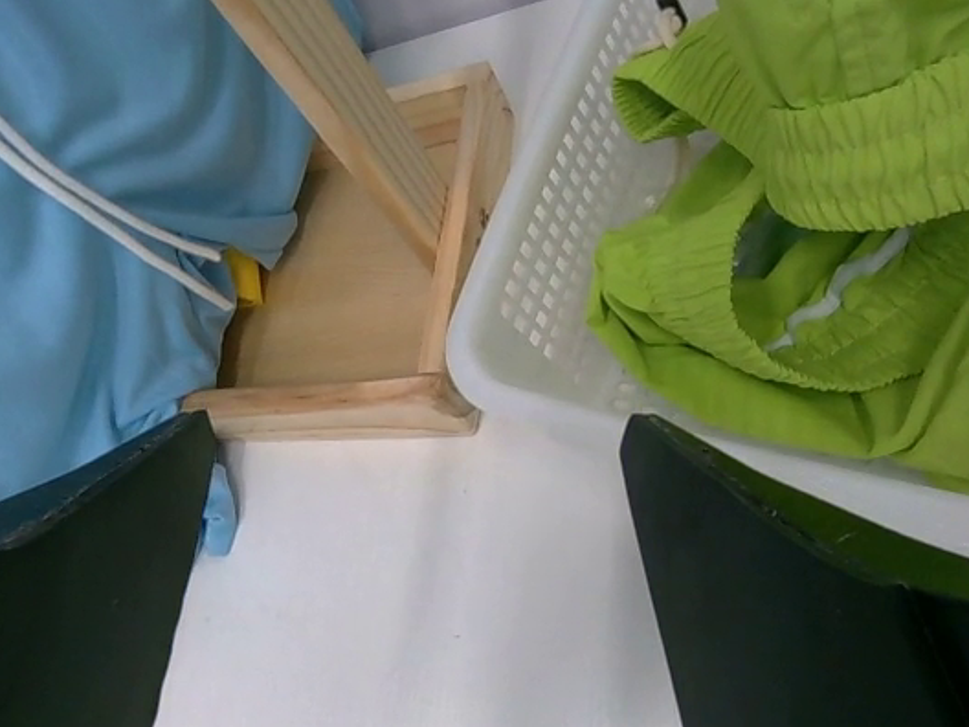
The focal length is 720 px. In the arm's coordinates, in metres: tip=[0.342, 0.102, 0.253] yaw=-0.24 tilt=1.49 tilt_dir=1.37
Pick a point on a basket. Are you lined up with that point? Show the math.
Basket: pixel (555, 239)
Where the gripper would land if it went straight down: (629, 688)
Gap right in the picture ≈ 0.013 m, after correcting for the viewing angle (in raw pixels, the point is left of the landing spot)
Gap up in the picture ≈ 0.192 m
Picture right, in the arm's axes = (cos(yaw), sin(yaw)) = (cos(-0.24), sin(-0.24)) = (0.971, -0.238)
Picture up, in the arm's axes = (-sin(yaw), cos(yaw)) = (0.238, 0.971)
Move = gap right × picture right + gap up × picture up = 0.013 × (0.971, -0.238) + 0.192 × (0.238, 0.971) = (0.058, 0.183) m
Target = tip + move = (0.342, 0.102) + (0.058, 0.183) = (0.400, 0.285) m
Length of the move = √(0.058² + 0.183²) = 0.192 m
Lined up (within 0.02 m)? 0.192 ≥ 0.02, so no
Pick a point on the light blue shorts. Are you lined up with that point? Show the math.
Light blue shorts: pixel (6, 204)
Where the gripper would land if it went straight down: (629, 688)
Gap right in the picture ≈ -0.225 m
Gap up in the picture ≈ 0.211 m
Picture right, in the arm's axes = (cos(yaw), sin(yaw)) = (cos(-0.24), sin(-0.24)) = (0.971, -0.238)
Picture up, in the arm's axes = (-sin(yaw), cos(yaw)) = (0.238, 0.971)
Move = gap right × picture right + gap up × picture up = -0.225 × (0.971, -0.238) + 0.211 × (0.238, 0.971) = (-0.168, 0.258) m
Target = tip + move = (0.342, 0.102) + (-0.168, 0.258) = (0.174, 0.360) m
Length of the move = √((-0.168)² + 0.258²) = 0.308 m
Lined up (within 0.02 m)? 0.308 ≥ 0.02, so no
